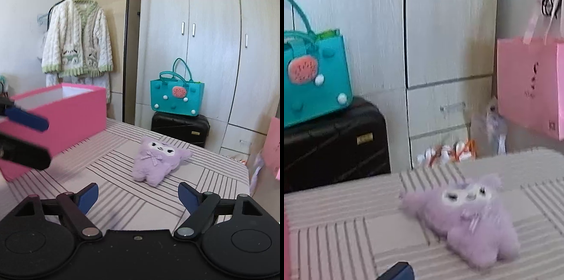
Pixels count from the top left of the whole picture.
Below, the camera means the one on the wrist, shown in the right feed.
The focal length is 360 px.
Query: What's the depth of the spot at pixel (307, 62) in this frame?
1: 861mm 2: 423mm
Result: 1
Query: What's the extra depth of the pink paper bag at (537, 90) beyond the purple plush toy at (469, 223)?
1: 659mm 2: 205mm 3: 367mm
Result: 1
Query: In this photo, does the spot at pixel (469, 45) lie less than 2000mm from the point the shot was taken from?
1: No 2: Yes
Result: 2
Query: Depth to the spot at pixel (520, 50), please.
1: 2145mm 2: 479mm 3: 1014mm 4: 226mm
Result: 3
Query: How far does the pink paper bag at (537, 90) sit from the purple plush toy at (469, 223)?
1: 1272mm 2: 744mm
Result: 2
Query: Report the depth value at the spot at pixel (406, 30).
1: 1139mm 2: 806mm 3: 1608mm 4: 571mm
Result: 1
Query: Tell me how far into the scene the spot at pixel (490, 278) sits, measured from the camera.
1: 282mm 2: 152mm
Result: 1
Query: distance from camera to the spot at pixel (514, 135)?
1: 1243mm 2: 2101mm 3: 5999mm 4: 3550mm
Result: 1
